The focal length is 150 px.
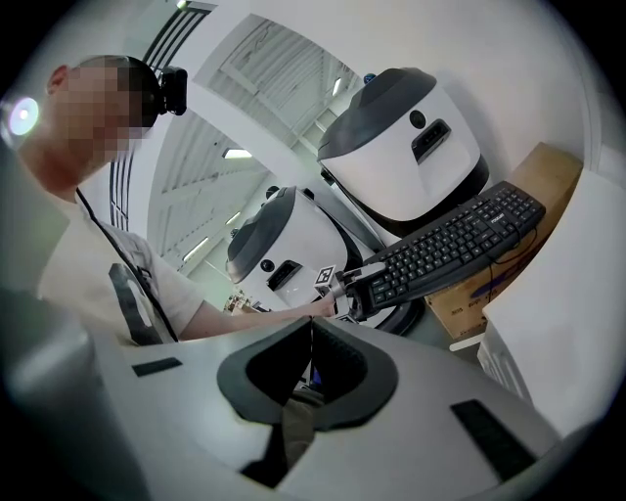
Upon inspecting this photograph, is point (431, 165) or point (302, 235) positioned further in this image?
point (302, 235)

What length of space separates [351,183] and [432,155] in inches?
10.77

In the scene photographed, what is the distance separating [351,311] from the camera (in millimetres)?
293

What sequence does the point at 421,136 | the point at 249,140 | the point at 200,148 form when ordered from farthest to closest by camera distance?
the point at 200,148, the point at 249,140, the point at 421,136

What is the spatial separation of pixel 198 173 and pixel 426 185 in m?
2.90

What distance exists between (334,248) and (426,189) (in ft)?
1.23

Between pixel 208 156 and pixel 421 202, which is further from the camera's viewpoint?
pixel 208 156

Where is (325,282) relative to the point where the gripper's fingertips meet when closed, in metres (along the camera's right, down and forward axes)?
(0.030, 0.032, 0.254)

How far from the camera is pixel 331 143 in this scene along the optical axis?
1.390ft

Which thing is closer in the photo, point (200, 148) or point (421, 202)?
point (421, 202)

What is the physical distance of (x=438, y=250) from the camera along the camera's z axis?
24.3cm

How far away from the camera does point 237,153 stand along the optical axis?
208.2cm

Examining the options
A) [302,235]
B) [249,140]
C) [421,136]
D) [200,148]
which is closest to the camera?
[421,136]

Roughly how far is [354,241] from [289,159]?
2.477ft

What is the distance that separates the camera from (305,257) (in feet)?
1.76

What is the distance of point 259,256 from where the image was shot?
1.679 ft

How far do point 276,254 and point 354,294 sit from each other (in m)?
0.31

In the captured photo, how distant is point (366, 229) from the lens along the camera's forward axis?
3.800ft

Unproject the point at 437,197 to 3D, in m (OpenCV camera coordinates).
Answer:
(0.377, -0.157, 0.371)

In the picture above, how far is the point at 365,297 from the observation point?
307 mm

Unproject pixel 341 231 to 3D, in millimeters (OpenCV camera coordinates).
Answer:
(114, -72, 640)

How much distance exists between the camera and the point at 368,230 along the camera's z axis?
1162mm

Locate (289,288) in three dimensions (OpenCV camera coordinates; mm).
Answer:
(-110, 166, 594)

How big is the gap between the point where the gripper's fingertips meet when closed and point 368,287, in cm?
23.8

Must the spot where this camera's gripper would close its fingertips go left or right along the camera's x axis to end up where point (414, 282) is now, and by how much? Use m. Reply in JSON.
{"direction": "right", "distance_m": 0.192}

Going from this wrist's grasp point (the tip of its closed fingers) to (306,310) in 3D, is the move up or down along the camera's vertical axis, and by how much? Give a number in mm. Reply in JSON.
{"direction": "down", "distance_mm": 107}

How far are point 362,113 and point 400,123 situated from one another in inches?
4.05
